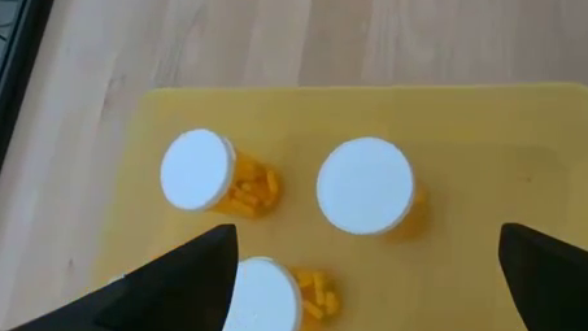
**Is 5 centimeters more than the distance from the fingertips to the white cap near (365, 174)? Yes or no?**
No.

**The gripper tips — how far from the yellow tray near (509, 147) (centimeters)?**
About 15.5 centimeters straight-line.

